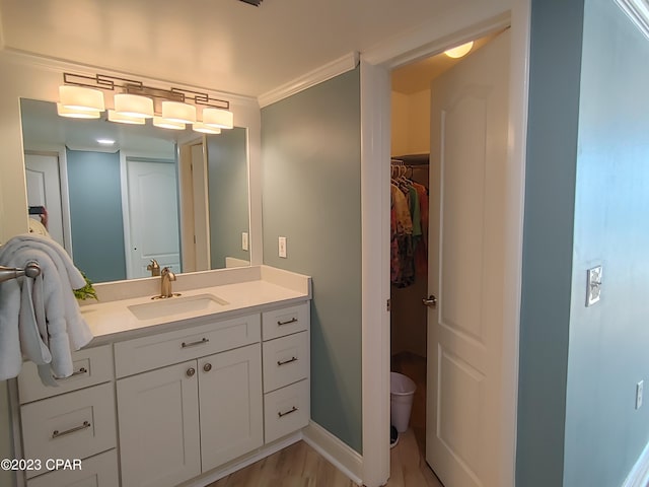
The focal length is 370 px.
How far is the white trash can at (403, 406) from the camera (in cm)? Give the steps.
Endpoints: (403, 374), (403, 432)
Actual size ≈ 35.8 cm
Size in pixels = 432 − 374 = 58 px
Depth = focal length × actual size ÷ size in pixels = 370 × 35.8 ÷ 58 = 228.4 cm
